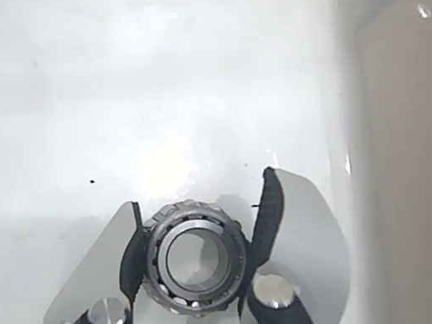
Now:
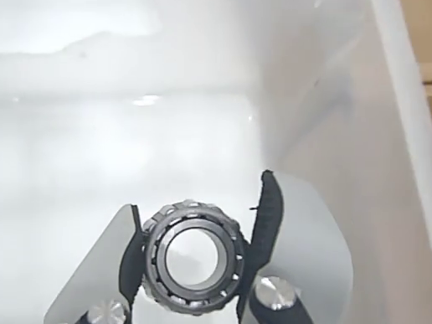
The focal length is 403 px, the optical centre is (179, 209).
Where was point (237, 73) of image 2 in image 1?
out of view
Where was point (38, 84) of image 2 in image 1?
out of view
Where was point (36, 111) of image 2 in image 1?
out of view
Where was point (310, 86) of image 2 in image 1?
out of view
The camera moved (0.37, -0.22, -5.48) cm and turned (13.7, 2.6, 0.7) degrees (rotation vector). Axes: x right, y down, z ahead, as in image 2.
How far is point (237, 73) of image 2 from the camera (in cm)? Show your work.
Same point in image 1: out of view, so can't triangulate
Estimated depth ≈ 20.6 cm
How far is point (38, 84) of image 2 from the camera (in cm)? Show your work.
Same point in image 1: out of view, so can't triangulate
Estimated depth ≈ 20.1 cm
